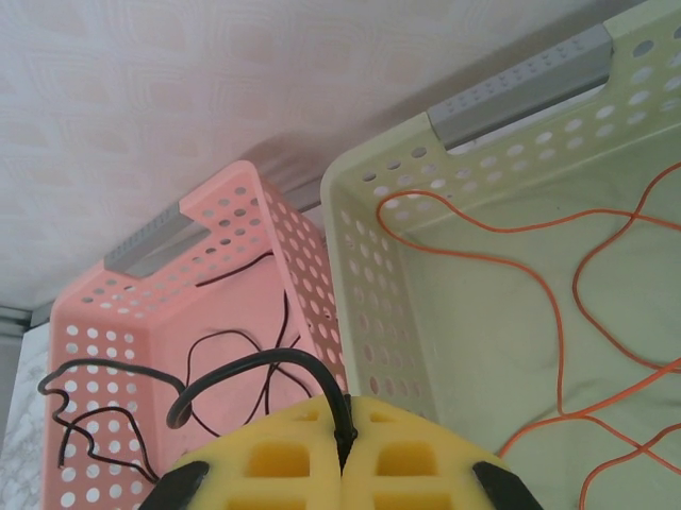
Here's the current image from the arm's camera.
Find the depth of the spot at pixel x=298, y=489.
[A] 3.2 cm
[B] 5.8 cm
B
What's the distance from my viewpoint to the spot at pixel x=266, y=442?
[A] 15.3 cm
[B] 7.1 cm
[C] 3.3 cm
B
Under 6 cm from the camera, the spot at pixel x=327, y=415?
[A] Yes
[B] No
B
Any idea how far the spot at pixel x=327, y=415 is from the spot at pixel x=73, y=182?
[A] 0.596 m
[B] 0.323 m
B
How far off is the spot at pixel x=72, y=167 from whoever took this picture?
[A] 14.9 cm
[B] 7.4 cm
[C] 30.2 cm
C
